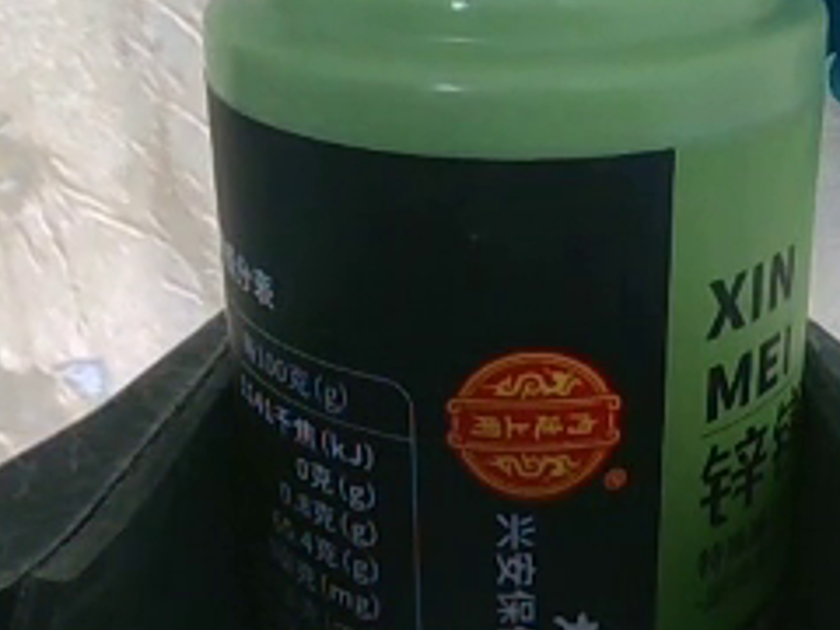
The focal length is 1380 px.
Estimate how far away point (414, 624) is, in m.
0.104
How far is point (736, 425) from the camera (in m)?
0.105
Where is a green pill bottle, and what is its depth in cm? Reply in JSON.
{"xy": [519, 47], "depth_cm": 9.1}
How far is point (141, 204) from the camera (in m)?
0.196
